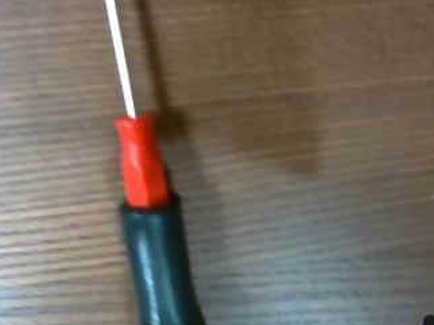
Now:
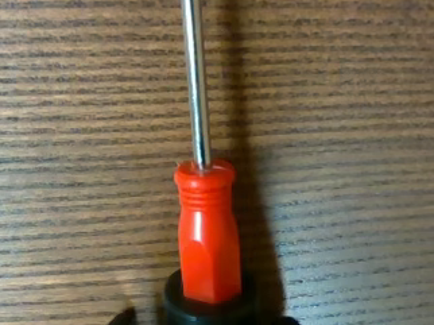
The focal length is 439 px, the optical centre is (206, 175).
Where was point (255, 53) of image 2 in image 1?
[166, 43]
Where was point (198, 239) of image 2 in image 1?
[134, 162]
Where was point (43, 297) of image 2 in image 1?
[42, 221]
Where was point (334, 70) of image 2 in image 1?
[219, 51]
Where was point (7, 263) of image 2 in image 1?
[17, 196]
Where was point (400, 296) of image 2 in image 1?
[296, 213]
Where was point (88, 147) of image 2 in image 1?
[66, 110]
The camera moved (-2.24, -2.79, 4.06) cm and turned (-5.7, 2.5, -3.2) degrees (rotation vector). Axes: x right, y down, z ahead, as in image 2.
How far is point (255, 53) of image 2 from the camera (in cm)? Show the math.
Match in image 1: (166, 43)
Lens distortion: small
Without the rotation = (166, 43) rotated by (5.7, -2.5, 3.2) degrees = (154, -10)
Disparity in x = 154 - 255 = -101 px
Pixels from centre = 154 - 206 = -52 px
Depth = (focal length * move right - pixels from centre * move ahead) / disparity = (439 * (-2.24) - (-52) * 4.06) / (-101) = (-983.36 - (-211.12)) / (-101) = -772.24 / (-101) = 7.6 cm
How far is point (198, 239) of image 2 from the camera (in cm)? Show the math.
Match in image 1: (134, 162)
Lens distortion: small
Without the rotation = (134, 162) rotated by (5.7, -2.5, 3.2) degrees = (116, 113)
Disparity in y = 113 - 239 = -126 px
Pixels from centre = 113 - 175 = -62 px
Depth = (focal length * move down - pixels from centre * move ahead) / disparity = (439 * (-2.79) - (-62) * 4.06) / (-126) = (-1224.81 - (-251.72)) / (-126) = -973.09 / (-126) = 7.7 cm
